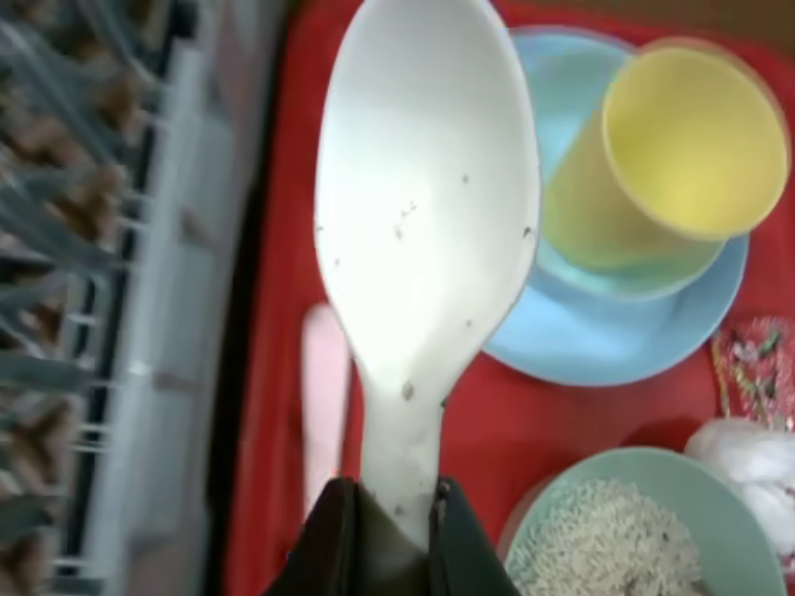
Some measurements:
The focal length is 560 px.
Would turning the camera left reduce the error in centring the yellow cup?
no
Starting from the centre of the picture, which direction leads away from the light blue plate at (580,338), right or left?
left
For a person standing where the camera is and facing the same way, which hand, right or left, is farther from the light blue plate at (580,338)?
left
